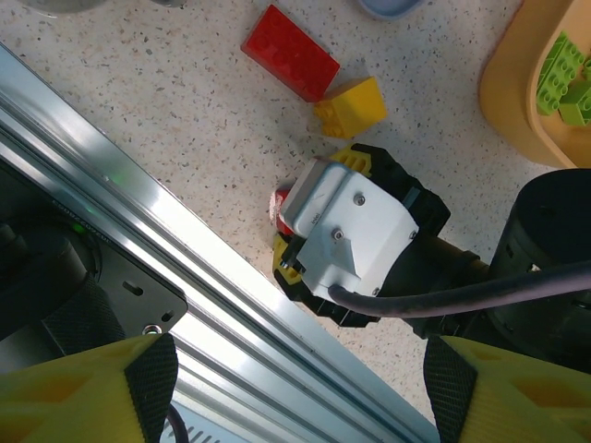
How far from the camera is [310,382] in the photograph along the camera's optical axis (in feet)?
1.186

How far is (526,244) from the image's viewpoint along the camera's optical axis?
12.6cm

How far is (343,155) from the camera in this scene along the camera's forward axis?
0.265 m

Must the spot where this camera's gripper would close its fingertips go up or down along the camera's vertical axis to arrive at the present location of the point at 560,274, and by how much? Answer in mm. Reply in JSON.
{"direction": "up", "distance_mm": 19}

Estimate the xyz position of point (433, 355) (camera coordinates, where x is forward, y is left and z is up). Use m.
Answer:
(0.088, -0.034, -0.033)

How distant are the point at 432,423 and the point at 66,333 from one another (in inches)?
18.43

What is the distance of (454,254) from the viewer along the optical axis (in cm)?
20.4

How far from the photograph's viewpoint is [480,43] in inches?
12.53

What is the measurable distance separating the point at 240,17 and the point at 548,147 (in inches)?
10.37

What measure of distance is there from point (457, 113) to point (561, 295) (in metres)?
0.250

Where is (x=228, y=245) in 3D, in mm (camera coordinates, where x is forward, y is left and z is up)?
(289, 54, -20)

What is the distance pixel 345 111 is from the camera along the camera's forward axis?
25.7cm

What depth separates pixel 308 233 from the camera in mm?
174

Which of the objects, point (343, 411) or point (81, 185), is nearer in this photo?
point (81, 185)

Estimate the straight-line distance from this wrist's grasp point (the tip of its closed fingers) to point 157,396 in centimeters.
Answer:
3.5

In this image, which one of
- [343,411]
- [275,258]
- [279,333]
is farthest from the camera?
[343,411]

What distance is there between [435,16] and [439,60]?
3.5 cm

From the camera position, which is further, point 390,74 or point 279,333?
point 279,333

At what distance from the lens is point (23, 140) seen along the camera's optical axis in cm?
22.1

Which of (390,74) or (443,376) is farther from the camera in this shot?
(390,74)

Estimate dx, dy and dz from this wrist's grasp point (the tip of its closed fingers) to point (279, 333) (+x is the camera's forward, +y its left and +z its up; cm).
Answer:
(23.9, 1.6, -7.0)

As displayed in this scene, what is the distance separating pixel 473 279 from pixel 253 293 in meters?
0.179

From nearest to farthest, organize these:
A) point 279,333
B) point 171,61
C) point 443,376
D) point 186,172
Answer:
point 443,376 < point 171,61 < point 186,172 < point 279,333

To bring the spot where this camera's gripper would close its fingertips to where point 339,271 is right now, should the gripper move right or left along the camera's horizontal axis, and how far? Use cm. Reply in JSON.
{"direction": "right", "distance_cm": 2.0}

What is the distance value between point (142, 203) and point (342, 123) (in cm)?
15.5

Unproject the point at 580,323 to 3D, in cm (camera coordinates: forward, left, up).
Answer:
(12.7, -10.1, -3.7)

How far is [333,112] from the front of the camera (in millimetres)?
256
